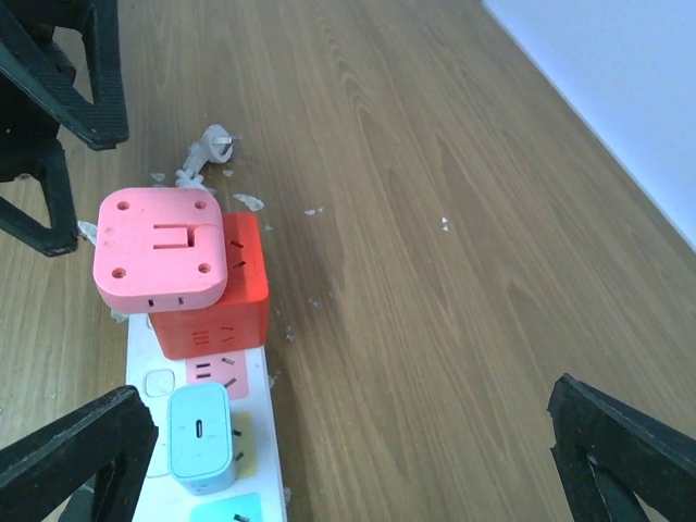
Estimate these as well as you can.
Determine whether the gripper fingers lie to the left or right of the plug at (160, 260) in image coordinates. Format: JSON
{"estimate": "right"}
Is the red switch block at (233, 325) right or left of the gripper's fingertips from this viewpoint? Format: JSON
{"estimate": "left"}
